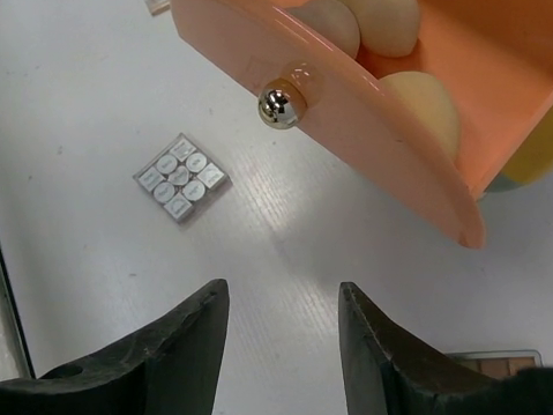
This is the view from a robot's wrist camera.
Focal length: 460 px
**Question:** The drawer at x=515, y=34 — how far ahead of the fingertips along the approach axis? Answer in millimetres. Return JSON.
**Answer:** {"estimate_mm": 149}

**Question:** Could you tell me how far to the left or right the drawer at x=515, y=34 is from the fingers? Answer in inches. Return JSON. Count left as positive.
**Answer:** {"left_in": -5}

